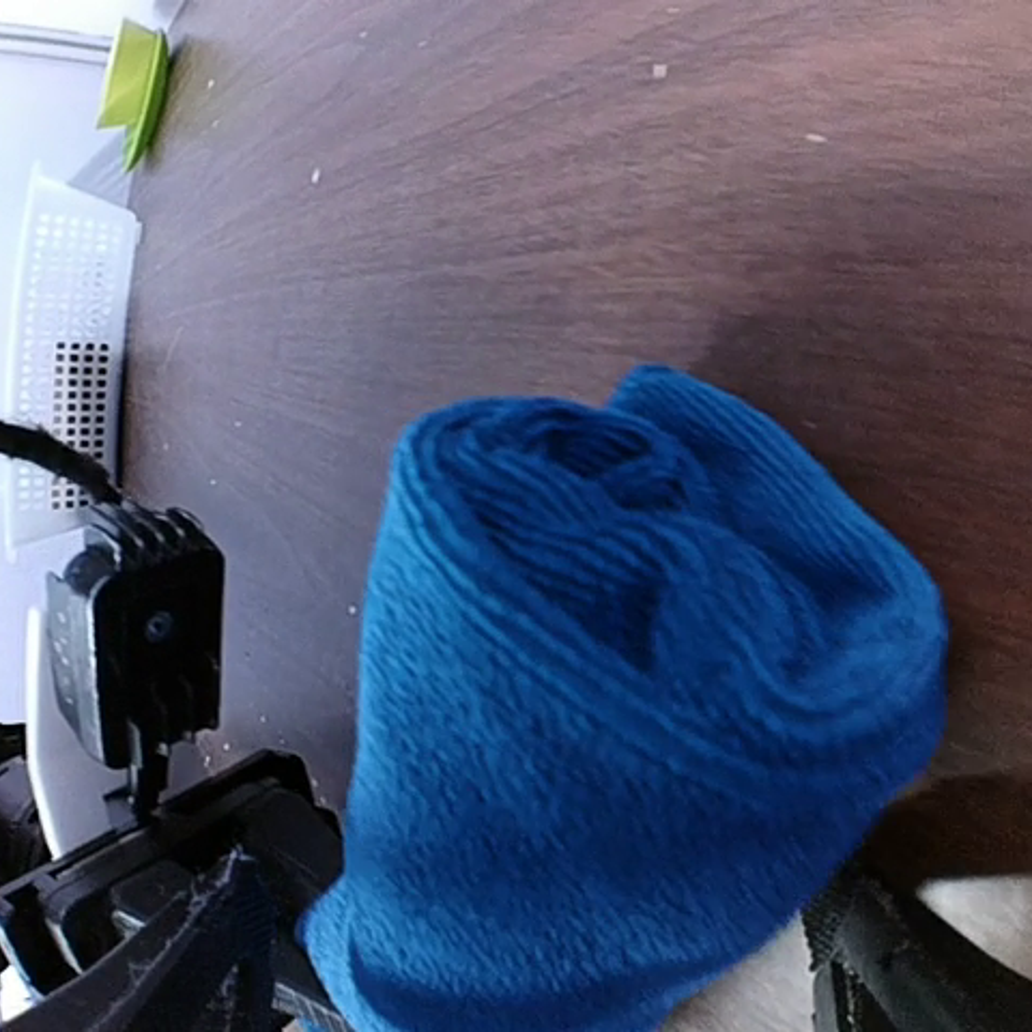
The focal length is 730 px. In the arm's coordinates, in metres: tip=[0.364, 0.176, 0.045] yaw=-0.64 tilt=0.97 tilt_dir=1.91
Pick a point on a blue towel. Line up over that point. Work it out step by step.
Blue towel: at (654, 656)
Going straight down, the gripper lands at: (540, 902)
Gap right in the picture ~ 0.030 m
Gap up in the picture ~ 0.038 m
Picture right, in the arm's axes = (cos(yaw), sin(yaw)) = (cos(-0.64), sin(-0.64)) = (0.802, -0.597)
Picture up, in the arm's axes = (-sin(yaw), cos(yaw)) = (0.597, 0.802)
Move = gap right * picture right + gap up * picture up = 0.030 * (0.802, -0.597) + 0.038 * (0.597, 0.802) = (0.047, 0.013) m
New position = tip + move = (0.364, 0.176) + (0.047, 0.013) = (0.411, 0.189) m
Distance to move = sqrt(0.047**2 + 0.013**2) = 0.049 m
Already lined up (within 0.02 m)? 0.049 >= 0.02, so no
